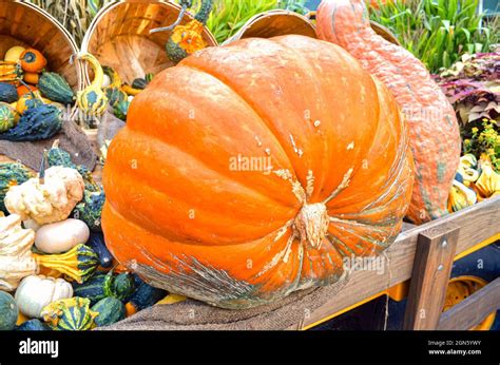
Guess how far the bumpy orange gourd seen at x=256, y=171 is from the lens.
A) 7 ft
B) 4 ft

B)

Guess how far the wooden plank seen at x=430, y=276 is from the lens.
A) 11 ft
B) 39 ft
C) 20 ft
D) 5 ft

D)

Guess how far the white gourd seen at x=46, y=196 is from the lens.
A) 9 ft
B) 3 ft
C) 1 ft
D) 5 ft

D)

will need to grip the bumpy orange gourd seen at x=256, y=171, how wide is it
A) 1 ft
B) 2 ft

B)

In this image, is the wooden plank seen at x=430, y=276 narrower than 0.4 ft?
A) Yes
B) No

A)

